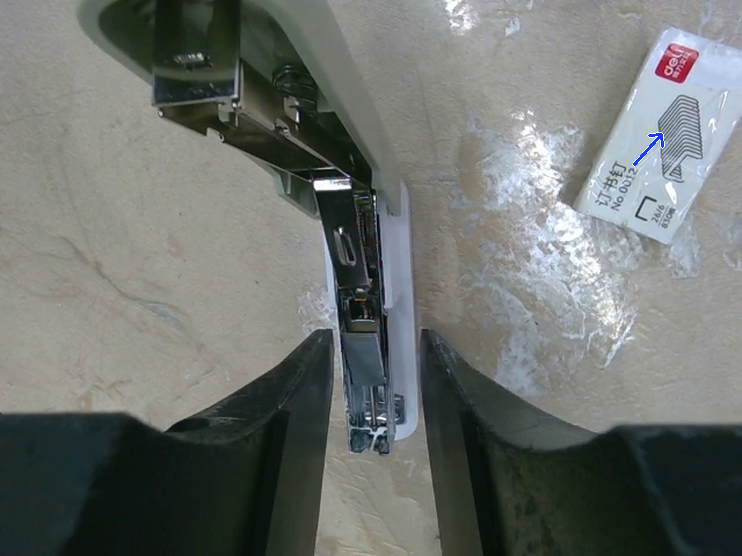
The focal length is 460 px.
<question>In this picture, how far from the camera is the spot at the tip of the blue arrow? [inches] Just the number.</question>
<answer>5.1</answer>
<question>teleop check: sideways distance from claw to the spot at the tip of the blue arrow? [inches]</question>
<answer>right by 3.2</answer>
